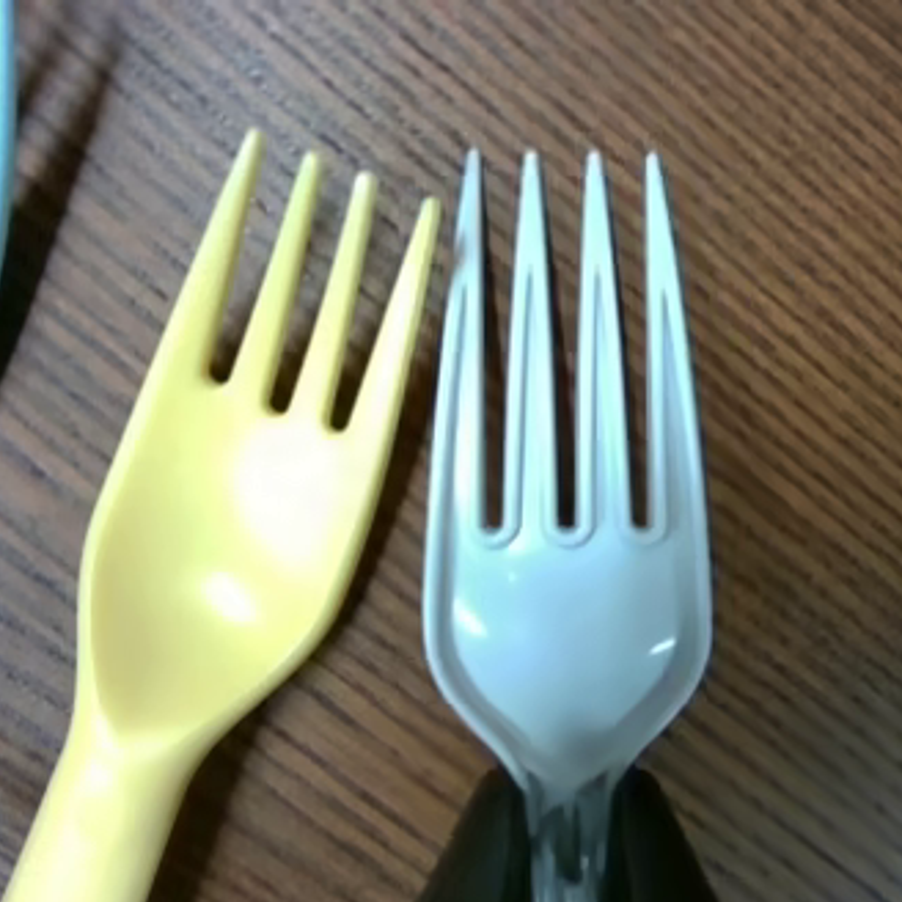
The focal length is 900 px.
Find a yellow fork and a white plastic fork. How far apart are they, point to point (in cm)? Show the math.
Yellow fork: pixel (240, 485), depth ≈ 9.2 cm
White plastic fork: pixel (565, 606), depth ≈ 9.1 cm
Gap across the image ≈ 3.6 cm
Depth gap = 9.2 - 9.1 = 0.1 cm
Total distance = sqrt(gap across the image^2 + depth gap^2) = sqrt(3.6^2 + 0.1^2) = 3.6 cm
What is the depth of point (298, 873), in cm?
10.1
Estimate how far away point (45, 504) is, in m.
0.09
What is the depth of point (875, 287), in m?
0.10
